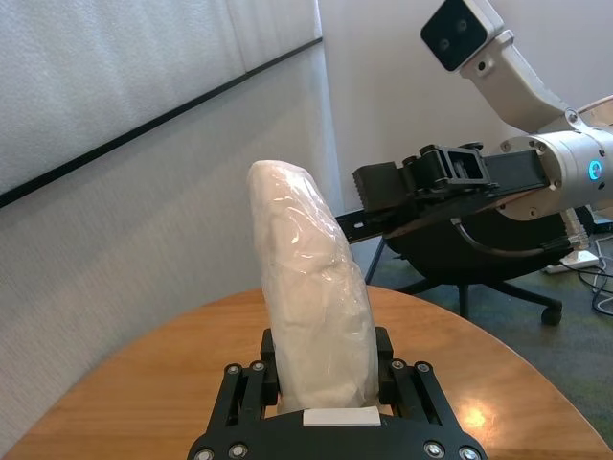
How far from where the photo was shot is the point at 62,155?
1.440 feet

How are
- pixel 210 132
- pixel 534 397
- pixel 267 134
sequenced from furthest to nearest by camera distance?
pixel 267 134 > pixel 210 132 > pixel 534 397

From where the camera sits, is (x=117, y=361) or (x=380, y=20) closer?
(x=117, y=361)

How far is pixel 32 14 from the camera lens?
0.405 meters

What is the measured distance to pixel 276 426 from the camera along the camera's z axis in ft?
0.352

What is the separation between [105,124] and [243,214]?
1.185 ft

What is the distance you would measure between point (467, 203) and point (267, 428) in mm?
152

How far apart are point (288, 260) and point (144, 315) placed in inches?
19.95

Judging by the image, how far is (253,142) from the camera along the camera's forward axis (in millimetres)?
829

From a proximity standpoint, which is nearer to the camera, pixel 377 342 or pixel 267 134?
pixel 377 342

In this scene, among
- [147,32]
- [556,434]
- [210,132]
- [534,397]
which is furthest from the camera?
[210,132]

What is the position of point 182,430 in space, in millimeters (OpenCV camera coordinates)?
(-125, 206, 390)

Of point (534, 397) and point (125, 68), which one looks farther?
point (125, 68)

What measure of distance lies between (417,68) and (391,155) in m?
0.260

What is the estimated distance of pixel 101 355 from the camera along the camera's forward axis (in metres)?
0.516

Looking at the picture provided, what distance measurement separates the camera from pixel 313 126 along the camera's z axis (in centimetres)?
110.8

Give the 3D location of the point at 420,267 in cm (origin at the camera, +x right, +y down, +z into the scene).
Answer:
(32.6, 9.3, 103.1)

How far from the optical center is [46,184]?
418mm

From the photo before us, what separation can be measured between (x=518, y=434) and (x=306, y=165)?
86.5 centimetres

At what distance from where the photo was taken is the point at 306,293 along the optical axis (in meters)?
0.145

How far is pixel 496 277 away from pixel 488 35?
34.22 inches

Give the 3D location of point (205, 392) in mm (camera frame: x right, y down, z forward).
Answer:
(-110, 180, 425)

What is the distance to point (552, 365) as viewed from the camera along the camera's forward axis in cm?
117.2
